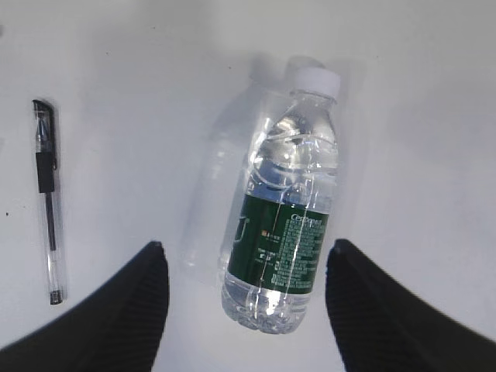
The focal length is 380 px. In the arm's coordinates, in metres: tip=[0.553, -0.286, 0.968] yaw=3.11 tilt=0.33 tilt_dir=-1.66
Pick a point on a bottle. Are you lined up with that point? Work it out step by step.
Bottle: pixel (287, 210)
Where the gripper would land: (236, 181)
Gap right in the picture ≈ 0.030 m
Gap up in the picture ≈ -0.011 m
Picture right, in the arm's axes = (cos(yaw), sin(yaw)) = (cos(3.11), sin(3.11)) = (-1.000, 0.032)
Picture up, in the arm's axes = (-sin(yaw), cos(yaw)) = (-0.032, -1.000)
Move = gap right × picture right + gap up × picture up = 0.030 × (-1.000, 0.032) + (-0.011) × (-0.032, -1.000) = (-0.030, 0.012) m
Goal = tip + move = (0.553, -0.286) + (-0.030, 0.012) = (0.523, -0.274) m
Distance to move = √((-0.030)² + 0.012²) = 0.032 m
Lined up (within 0.02 m)? 0.032 ≥ 0.02, so no
